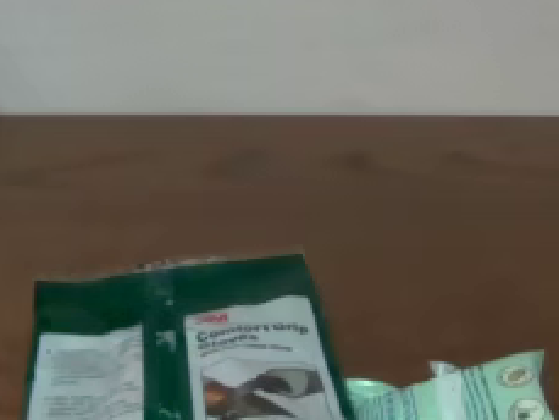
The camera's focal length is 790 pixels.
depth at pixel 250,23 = 57.9 centimeters.
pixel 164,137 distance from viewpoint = 57.6 centimeters.
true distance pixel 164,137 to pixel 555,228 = 27.2 centimeters.
